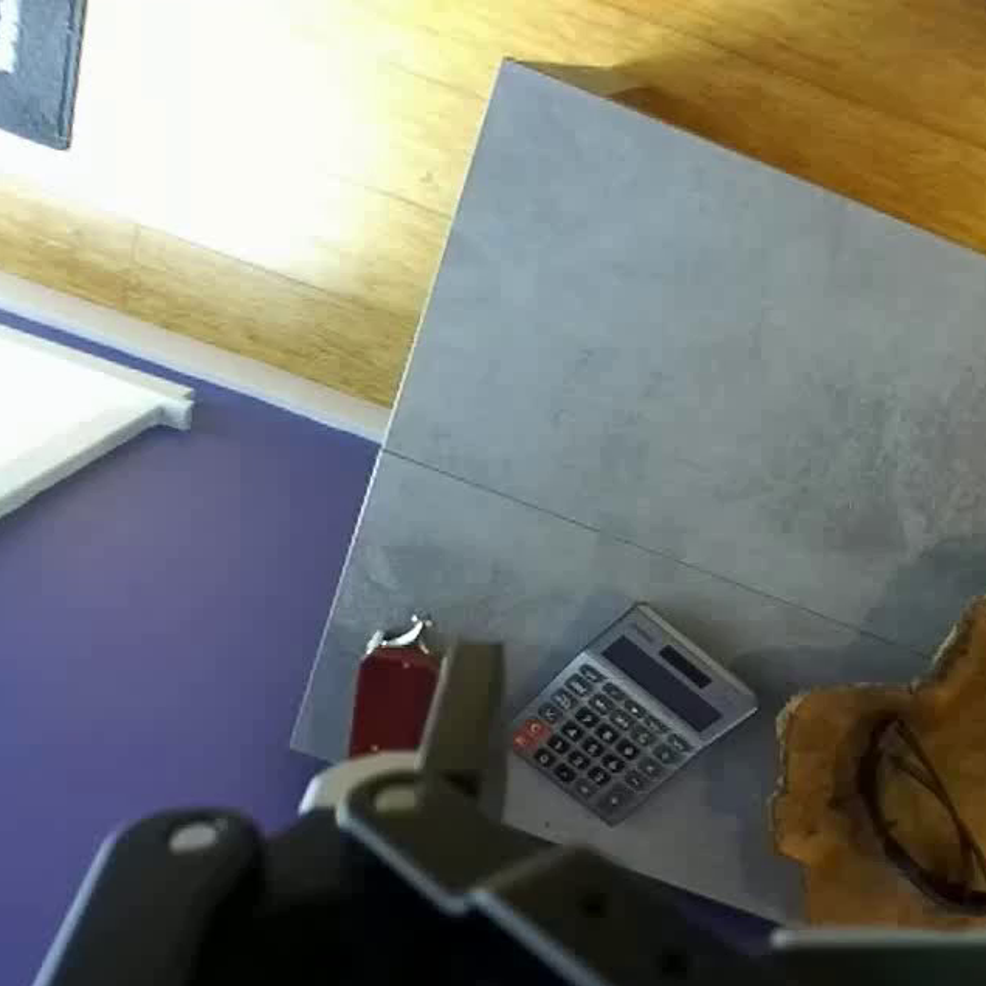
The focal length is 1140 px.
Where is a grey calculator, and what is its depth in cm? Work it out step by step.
Location: (645, 699)
Edge pixels: (572, 660), (680, 768)
Apparent size = sqrt((680 - 572)**2 + (768 - 660)**2) = 153 px
Actual size ~ 9.9 cm
Distance = focal length * actual size / apparent size = 1140 * 9.9 / 153 = 73.8 cm
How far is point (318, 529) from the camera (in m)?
1.148
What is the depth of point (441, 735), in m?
0.132
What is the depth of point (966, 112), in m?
1.292
